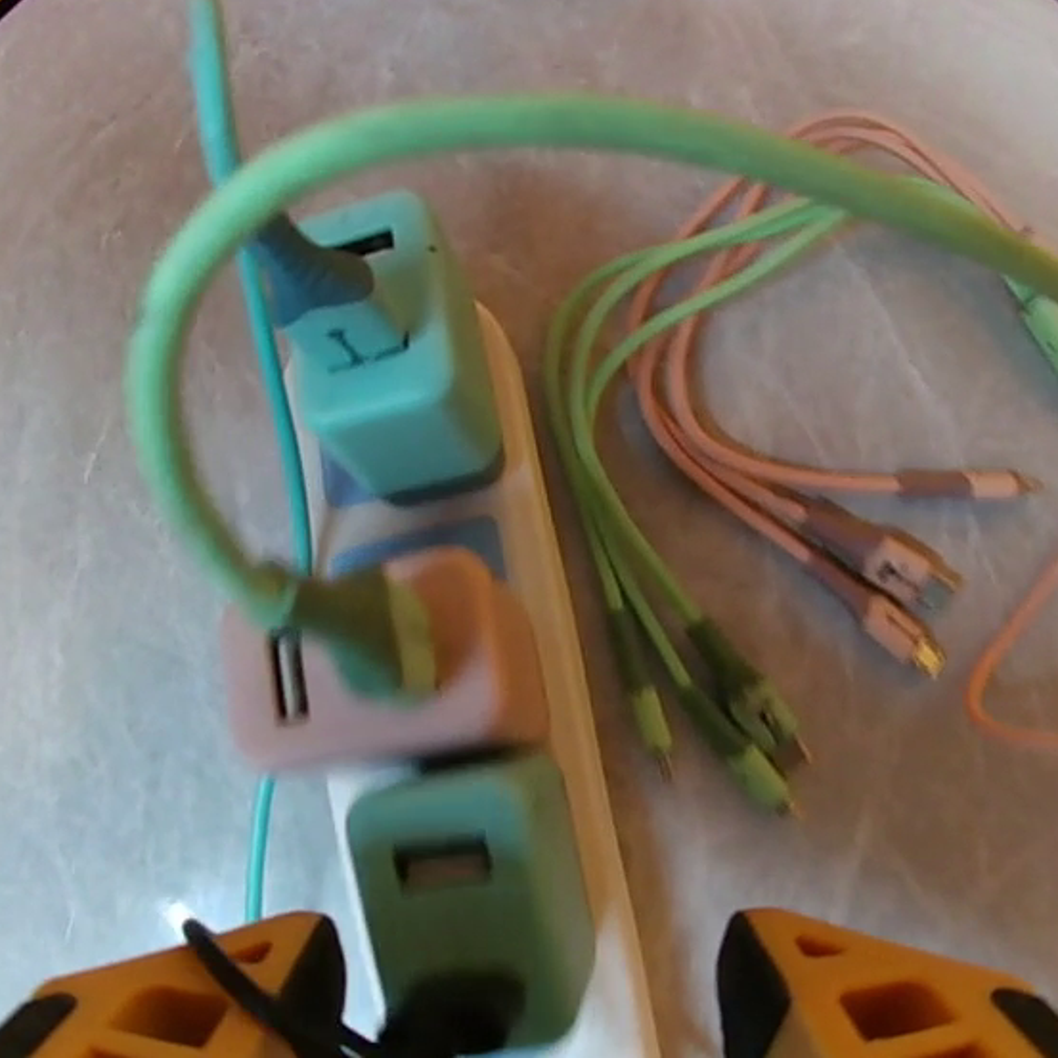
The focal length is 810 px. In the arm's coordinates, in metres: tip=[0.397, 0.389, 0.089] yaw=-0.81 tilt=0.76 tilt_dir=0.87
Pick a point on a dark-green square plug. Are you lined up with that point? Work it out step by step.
Dark-green square plug: at (465, 892)
Spot straight below the gripper: (547, 914)
Error right in the image ≈ -0.011 m
Error up in the image ≈ 0.003 m
Image right, in the arm's axes = (cos(yaw), sin(yaw)) = (cos(-0.81), sin(-0.81)) = (0.689, -0.724)
Image up, in the arm's axes = (-sin(yaw), cos(yaw)) = (0.724, 0.689)
Move = error right × image right + error up × image up = -0.011 × (0.689, -0.724) + 0.003 × (0.724, 0.689) = (-0.005, 0.010) m
Goal = tip + move = (0.397, 0.389) + (-0.005, 0.010) = (0.392, 0.399) m
Distance to move = √((-0.005)² + 0.010²) = 0.011 m
Lined up (within 0.02 m)? 0.011 < 0.02, so yes
